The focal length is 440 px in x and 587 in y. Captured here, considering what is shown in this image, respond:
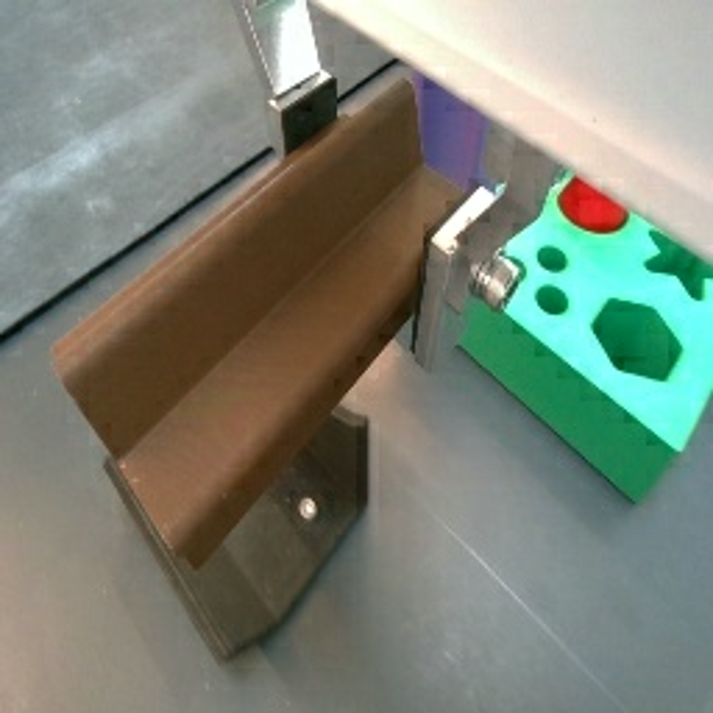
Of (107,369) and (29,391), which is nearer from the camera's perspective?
(107,369)

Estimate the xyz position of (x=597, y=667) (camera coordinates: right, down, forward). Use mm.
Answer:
(132, 124, 228)

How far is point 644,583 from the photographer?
247mm

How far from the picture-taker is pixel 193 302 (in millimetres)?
110

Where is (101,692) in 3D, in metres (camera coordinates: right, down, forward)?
(-0.132, 0.135, 0.231)

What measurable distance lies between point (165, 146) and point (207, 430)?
1.236 feet

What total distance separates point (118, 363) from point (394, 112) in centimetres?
9.8

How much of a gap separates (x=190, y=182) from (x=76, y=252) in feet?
0.372

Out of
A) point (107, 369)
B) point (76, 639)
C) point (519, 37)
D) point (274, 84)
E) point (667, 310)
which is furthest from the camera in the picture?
point (667, 310)

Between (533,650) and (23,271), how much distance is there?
16.78 inches

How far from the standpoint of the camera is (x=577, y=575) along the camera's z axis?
9.88 inches

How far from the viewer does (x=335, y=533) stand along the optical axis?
26.1 centimetres

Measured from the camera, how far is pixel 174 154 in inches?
16.52

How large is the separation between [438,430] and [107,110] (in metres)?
0.364

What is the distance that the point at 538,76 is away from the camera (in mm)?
69

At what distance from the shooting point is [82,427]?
31.2 centimetres

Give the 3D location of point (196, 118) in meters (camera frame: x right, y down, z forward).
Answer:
(-0.153, -0.179, 0.433)

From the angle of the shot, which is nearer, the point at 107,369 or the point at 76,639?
the point at 107,369

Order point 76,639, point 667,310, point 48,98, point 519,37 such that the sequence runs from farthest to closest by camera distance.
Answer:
1. point 48,98
2. point 667,310
3. point 76,639
4. point 519,37

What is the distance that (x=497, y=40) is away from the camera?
7.2cm

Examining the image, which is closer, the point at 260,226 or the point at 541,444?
the point at 260,226

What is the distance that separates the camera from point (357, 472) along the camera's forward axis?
0.246 m

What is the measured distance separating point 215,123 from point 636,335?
15.77 inches
